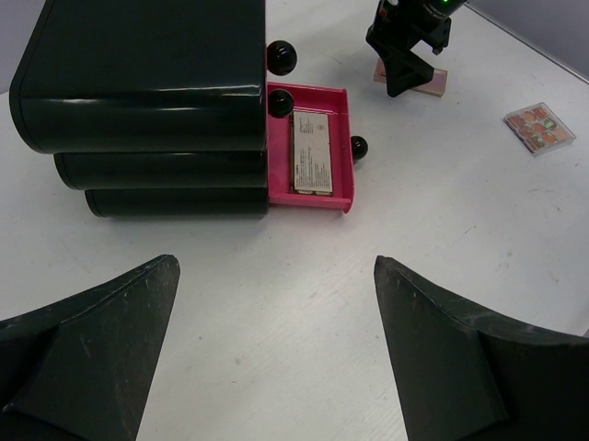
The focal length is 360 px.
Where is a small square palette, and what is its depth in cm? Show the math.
Pixel: (537, 126)
Edge pixels: (523, 110), (556, 148)
Apparent span = sqrt((556 - 523)^2 + (148 - 110)^2) = 50 px
True span ≈ 7.1 cm
Distance = focal length * true span / apparent span = 360 * 7.1 / 50 = 51.1 cm
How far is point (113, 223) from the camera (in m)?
0.421
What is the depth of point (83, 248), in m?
0.406
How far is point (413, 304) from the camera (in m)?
0.104
